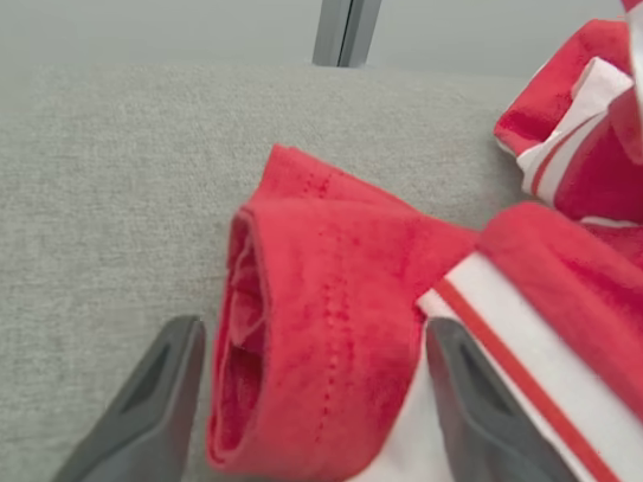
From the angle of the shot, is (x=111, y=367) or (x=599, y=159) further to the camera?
(x=599, y=159)

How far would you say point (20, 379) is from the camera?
0.12 meters

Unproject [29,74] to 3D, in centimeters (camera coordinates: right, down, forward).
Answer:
(-11.8, -6.7, 24.0)

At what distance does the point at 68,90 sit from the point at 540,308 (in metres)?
0.20

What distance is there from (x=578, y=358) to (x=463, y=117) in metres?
0.18

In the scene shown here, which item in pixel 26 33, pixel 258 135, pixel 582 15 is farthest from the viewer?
pixel 582 15

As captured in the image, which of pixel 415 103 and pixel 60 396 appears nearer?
pixel 60 396

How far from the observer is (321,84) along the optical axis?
0.884 ft

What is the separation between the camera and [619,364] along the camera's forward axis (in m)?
0.10

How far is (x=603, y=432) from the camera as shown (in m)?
0.10

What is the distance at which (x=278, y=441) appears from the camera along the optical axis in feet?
0.32

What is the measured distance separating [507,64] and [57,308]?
65.1 centimetres

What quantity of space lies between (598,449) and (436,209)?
0.11 m

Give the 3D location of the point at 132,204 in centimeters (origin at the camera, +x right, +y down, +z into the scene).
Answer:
(-5.7, -1.1, 17.7)

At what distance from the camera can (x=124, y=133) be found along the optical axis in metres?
0.21

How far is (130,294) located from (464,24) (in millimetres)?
590

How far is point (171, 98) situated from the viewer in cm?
23.8

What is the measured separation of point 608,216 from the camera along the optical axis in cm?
16.0

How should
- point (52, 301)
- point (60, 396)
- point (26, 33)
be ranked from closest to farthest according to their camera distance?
point (60, 396)
point (52, 301)
point (26, 33)

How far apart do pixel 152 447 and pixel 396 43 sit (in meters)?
0.62

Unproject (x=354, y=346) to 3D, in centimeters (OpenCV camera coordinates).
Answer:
(0.6, 1.9, 10.5)

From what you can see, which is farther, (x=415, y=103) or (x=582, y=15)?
(x=582, y=15)

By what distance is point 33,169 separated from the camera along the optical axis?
0.19 m
